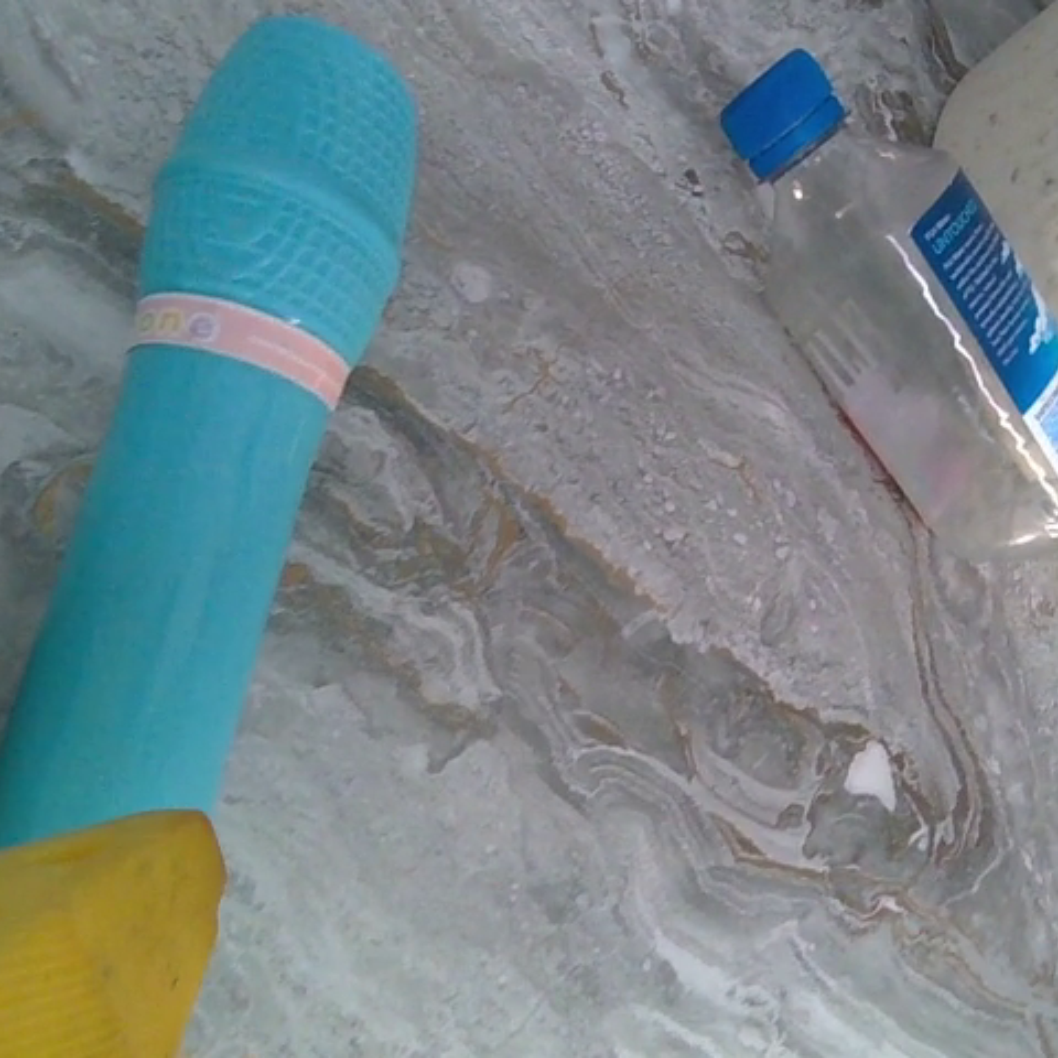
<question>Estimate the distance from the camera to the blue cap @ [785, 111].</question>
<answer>227 mm</answer>
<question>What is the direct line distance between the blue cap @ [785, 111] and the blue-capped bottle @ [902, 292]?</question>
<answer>57 mm</answer>
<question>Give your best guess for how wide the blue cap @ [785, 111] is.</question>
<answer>30 mm</answer>
